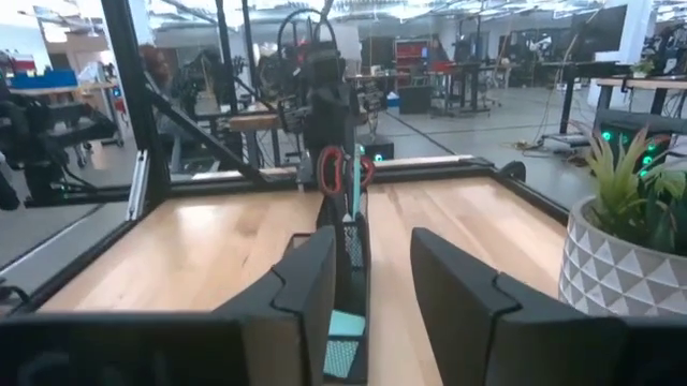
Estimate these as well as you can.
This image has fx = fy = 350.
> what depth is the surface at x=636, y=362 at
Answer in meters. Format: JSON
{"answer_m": 0.03}
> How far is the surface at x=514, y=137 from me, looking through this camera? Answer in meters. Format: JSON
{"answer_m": 3.79}
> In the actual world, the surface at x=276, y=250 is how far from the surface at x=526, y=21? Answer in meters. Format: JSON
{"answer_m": 5.01}
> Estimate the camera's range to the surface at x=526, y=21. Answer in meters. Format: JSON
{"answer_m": 4.30}
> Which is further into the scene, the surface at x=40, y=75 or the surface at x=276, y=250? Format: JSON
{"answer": "surface at x=40, y=75"}
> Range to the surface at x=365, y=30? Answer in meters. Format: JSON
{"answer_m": 4.69}
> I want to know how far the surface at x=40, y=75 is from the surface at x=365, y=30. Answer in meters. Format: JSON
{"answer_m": 3.75}
